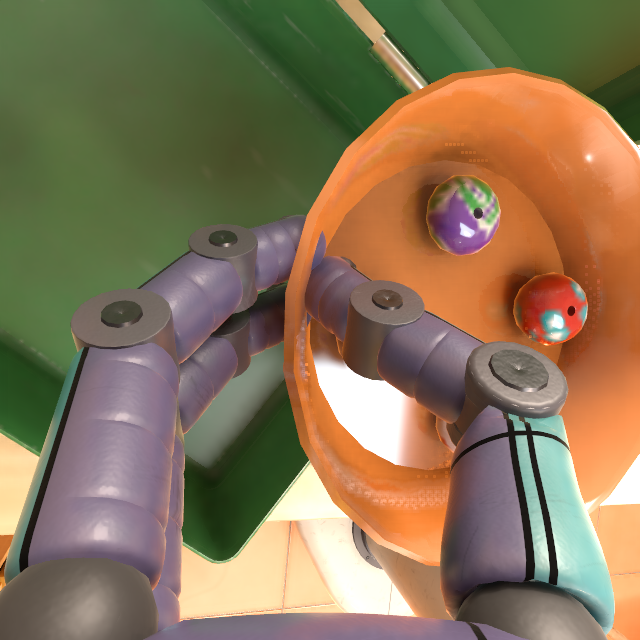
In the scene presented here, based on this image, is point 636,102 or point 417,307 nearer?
point 417,307

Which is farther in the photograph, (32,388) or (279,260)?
(32,388)

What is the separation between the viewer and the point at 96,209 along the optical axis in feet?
0.622

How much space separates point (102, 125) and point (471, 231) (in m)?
0.151

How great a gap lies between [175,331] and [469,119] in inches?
2.94

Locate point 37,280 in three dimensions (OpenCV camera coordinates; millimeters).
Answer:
(-106, -15, 186)

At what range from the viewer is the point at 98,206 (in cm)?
19.0

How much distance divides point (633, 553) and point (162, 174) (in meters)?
1.781

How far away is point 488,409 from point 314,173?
168 millimetres

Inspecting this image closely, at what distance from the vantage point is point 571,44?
0.517 ft

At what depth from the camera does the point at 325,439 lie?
0.091 metres

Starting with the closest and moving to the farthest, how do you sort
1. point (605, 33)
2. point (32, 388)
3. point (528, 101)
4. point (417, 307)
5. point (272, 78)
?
1. point (417, 307)
2. point (528, 101)
3. point (605, 33)
4. point (32, 388)
5. point (272, 78)

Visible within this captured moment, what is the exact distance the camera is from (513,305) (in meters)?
0.126

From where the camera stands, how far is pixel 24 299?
0.609 feet

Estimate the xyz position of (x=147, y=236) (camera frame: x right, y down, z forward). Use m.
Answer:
(-0.068, -0.033, 0.196)

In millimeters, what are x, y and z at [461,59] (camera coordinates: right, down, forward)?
(49, -90, 172)

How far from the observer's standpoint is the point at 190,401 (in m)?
0.074

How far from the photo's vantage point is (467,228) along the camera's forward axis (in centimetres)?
10.5

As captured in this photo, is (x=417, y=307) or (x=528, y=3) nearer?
(x=417, y=307)

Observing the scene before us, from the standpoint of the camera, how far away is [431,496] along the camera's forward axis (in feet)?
0.368

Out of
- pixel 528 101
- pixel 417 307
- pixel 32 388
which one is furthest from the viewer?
pixel 32 388

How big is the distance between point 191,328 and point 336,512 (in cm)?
19.3
